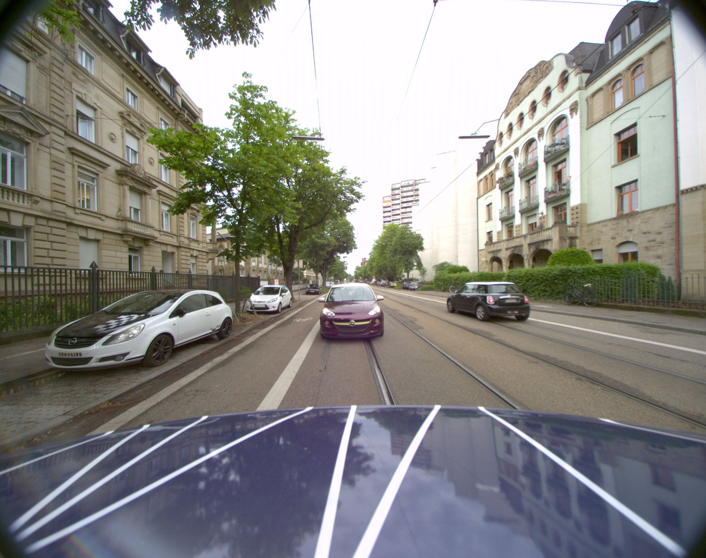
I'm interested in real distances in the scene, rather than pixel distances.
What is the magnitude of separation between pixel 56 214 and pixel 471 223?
42675mm

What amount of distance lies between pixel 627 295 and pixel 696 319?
358 cm

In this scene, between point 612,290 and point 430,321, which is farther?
point 612,290

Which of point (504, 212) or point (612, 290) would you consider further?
point (504, 212)

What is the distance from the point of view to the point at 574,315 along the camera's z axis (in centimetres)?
995

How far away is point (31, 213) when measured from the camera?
11.1m

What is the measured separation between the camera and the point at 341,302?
8.22 metres

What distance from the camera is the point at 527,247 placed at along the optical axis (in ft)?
70.0

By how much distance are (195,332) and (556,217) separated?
26.0 metres

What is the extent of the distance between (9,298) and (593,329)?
16.3m

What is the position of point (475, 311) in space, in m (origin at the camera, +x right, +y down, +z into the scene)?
(4.47, 1.08, 9.11)

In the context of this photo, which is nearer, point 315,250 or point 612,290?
point 612,290

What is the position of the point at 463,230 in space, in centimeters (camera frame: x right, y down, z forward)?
(1726, -802, 3918)

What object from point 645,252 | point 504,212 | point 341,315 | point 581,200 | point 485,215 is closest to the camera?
point 341,315

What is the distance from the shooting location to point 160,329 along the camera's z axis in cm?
497

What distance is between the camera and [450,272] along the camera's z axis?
1194 inches

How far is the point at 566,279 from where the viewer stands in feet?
43.0

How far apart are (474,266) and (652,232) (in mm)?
24471

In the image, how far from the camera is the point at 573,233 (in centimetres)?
1819

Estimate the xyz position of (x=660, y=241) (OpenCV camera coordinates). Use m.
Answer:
(17.11, -2.24, 13.84)

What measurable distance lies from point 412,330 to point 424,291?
2450cm

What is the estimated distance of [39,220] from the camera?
37.8 ft

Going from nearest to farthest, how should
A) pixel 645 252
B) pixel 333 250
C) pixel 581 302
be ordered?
1. pixel 581 302
2. pixel 645 252
3. pixel 333 250
